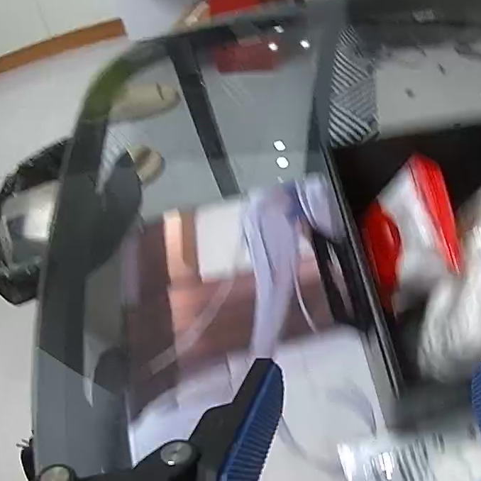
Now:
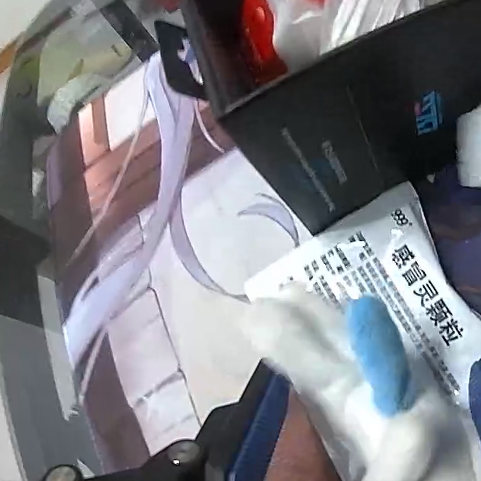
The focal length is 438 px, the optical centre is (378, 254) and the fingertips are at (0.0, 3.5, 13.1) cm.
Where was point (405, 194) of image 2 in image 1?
[472, 413]
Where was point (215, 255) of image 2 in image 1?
[302, 424]
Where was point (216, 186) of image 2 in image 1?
[311, 364]
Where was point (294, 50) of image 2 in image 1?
[414, 285]
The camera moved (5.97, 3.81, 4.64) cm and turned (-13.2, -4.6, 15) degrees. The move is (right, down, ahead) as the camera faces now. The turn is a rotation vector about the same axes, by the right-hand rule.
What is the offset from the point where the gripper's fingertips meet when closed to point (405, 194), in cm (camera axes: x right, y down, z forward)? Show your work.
Match in image 1: (472, 413)
Lens distortion: too large to triangulate
Estimated depth ≈ 15.0 cm
Right of the camera = (x - centre x) * depth / focal length = (405 - 378) * 15.0 / 438 = 0.9 cm
Down from the camera = (y - centre y) * depth / focal length = (194 - 254) * 15.0 / 438 = -2.1 cm
Offset = (right, down, depth) - fingertips = (0.9, -2.1, 15.0) - (0.0, 3.5, 13.1) = (0.9, -5.6, 1.9) cm
Would closing now pinch that exact spot? no
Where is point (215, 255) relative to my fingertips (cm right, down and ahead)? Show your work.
Match in image 1: (302, 424)
Lens distortion: large, but it has little effect on this depth
Corrected for the turn = (302, 424) rotated by (13.2, 4.6, -15) degrees = (372, 324)
Shift in x = 372 - 215 = 157 px
Pixels from centre = 372 - 378 = -6 px
Depth = (focal length * move right - pixels from centre * move ahead) / shift = (438 * 5.97 - (-6) * 4.64) / 157 = (2614.86 - (-27.84)) / 157 = 2642.7 / 157 = 16.8 cm
Right of the camera ≈ -6.6 cm
Down from the camera ≈ 0.0 cm
Offset = (right, down, depth) - fingertips = (-6.6, 0.0, 16.8) - (0.0, 3.5, 13.1) = (-6.6, -3.5, 3.7) cm
Would closing now pinch that exact spot? no
